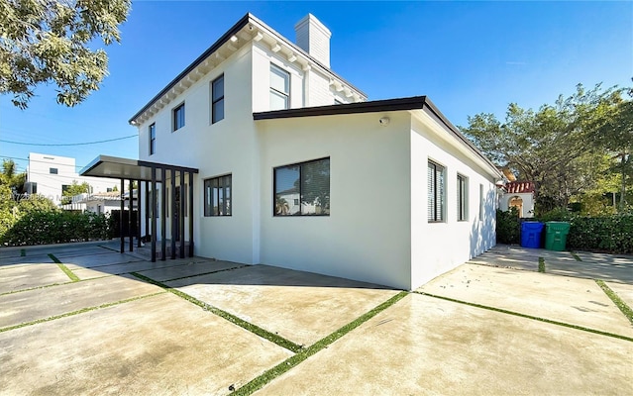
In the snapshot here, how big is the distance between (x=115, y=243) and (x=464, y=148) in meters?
15.5

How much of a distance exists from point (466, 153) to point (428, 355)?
6661 mm

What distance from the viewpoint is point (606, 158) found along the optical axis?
15196 mm

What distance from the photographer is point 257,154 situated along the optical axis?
24.1ft

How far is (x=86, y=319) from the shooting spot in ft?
12.0

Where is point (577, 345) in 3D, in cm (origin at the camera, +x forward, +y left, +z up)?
(285, -269, -152)

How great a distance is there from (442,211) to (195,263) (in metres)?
6.56

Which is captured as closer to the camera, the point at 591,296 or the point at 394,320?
the point at 394,320

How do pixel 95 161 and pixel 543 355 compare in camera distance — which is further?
pixel 95 161

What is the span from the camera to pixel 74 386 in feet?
7.23

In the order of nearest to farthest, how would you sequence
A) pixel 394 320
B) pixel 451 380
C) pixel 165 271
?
pixel 451 380 → pixel 394 320 → pixel 165 271

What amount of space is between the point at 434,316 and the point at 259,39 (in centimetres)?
727

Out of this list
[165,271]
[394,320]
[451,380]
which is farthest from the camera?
[165,271]

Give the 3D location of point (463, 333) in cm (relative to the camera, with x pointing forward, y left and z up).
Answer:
(315, -168, -155)

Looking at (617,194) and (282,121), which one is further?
(617,194)

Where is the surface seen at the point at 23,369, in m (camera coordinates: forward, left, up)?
(2.47, 2.64, -1.55)

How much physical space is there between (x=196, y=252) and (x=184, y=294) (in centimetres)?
461

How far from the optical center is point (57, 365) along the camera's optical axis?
253cm

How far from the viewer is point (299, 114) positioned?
6.22m

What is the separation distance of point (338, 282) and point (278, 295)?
4.32 ft

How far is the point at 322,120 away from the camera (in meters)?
6.12

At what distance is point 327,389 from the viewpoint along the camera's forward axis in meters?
2.15

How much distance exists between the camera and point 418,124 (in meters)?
5.19
